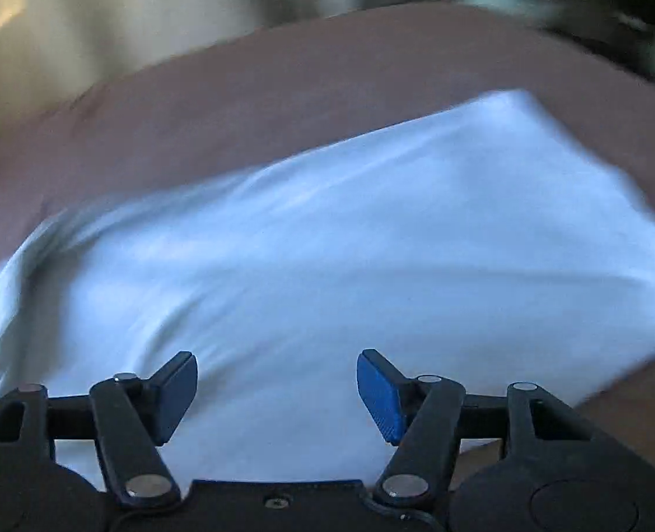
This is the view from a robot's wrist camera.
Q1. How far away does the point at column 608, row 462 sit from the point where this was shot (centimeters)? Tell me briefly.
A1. Its depth is about 5.8 centimeters.

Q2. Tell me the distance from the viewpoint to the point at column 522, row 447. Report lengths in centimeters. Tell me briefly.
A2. It's about 6.6 centimeters away.

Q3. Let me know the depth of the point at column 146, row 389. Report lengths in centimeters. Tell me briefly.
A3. I'd estimate 9.6 centimeters.

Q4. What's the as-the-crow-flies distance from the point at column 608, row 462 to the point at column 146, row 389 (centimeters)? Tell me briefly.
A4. The distance is about 10.1 centimeters.

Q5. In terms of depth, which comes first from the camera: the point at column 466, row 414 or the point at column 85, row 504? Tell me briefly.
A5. The point at column 85, row 504, by the look of it.

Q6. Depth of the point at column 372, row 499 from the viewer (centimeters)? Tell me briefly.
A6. 5.7 centimeters.

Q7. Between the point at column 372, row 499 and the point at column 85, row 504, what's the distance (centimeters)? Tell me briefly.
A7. It's about 4.2 centimeters.

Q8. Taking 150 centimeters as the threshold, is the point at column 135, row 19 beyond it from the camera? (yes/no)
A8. No

